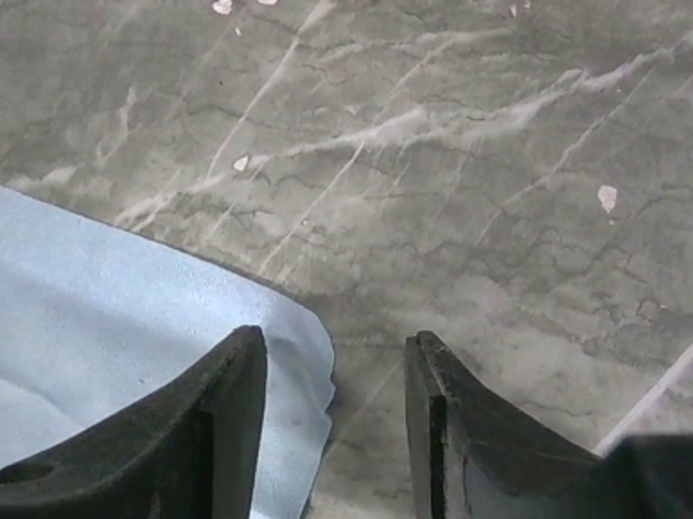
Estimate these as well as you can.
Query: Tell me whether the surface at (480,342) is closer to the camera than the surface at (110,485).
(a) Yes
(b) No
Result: (b) No
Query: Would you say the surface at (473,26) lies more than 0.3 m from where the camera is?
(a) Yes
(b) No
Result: (b) No
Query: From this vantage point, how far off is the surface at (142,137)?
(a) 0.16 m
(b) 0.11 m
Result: (a) 0.16 m
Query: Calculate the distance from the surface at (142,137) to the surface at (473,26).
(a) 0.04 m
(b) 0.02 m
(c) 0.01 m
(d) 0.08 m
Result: (d) 0.08 m
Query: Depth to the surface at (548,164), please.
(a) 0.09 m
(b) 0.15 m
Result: (b) 0.15 m
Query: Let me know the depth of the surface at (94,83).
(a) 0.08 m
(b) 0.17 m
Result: (b) 0.17 m
